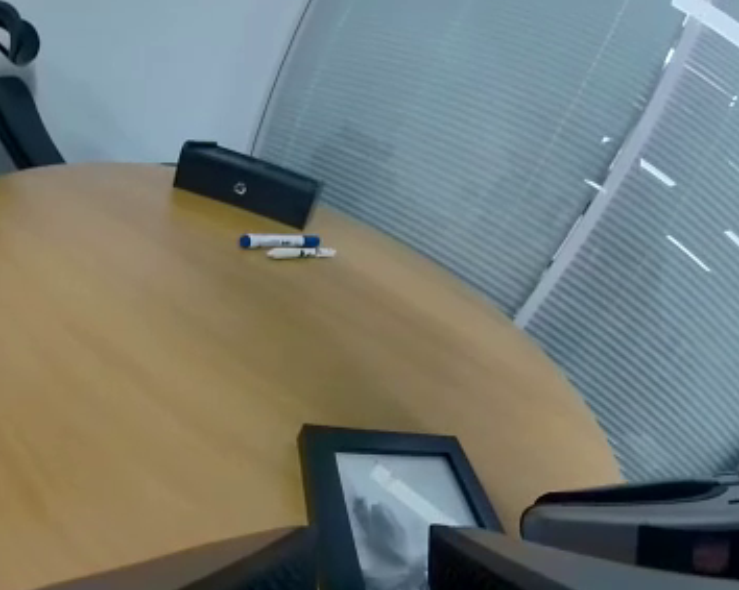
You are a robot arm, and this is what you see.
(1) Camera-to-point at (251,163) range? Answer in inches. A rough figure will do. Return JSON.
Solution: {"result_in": 23}
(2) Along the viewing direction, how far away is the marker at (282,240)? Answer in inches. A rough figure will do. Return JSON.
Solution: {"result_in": 17}
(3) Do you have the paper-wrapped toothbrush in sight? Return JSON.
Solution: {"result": false}
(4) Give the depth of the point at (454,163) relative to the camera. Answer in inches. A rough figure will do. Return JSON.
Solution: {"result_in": 35}
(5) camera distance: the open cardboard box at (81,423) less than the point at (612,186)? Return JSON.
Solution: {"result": null}
